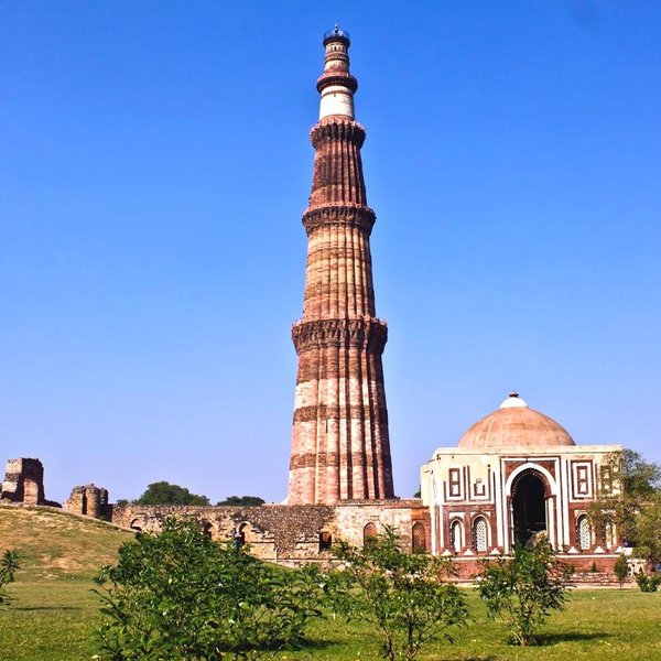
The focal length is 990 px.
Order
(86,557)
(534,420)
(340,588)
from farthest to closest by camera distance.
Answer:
(534,420) > (86,557) > (340,588)

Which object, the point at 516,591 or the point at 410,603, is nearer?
the point at 410,603

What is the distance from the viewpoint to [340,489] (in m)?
48.9

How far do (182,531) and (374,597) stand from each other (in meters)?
3.88

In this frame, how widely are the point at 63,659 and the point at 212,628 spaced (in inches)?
237

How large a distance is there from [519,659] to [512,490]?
2841cm

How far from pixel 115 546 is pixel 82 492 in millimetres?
9597

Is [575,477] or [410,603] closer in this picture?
[410,603]

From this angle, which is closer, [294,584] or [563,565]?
[294,584]

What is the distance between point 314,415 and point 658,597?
2480cm

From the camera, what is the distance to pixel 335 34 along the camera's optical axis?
183 ft

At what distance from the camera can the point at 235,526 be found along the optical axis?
48.2 meters

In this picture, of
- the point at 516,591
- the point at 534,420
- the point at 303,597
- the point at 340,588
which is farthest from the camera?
the point at 534,420

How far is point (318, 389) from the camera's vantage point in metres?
50.7

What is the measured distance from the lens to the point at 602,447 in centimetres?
4216

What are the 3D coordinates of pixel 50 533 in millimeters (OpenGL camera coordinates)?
(-11746, -8516, -41344)

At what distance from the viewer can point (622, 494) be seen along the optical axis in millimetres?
40875

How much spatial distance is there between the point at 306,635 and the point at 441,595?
5.35m

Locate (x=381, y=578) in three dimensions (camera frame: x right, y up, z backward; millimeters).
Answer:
(703, -3408, -13539)

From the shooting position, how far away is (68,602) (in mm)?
24500

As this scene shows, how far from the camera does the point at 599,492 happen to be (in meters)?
41.5

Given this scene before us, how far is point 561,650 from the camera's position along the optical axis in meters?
15.5

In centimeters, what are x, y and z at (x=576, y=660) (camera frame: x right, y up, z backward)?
(360, -483, -1444)
